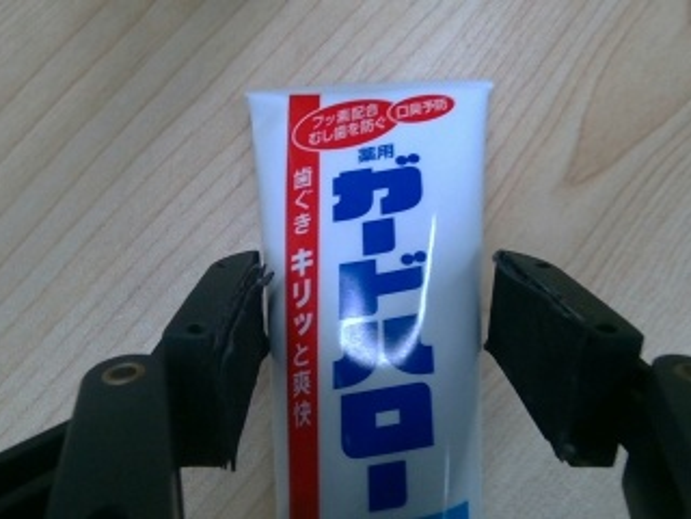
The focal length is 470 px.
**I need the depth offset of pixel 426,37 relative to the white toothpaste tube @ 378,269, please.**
About 1.2 inches

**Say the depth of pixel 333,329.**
About 3.7 inches

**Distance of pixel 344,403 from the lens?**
About 3.6 inches

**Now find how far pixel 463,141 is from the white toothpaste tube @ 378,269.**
About 1.5 inches

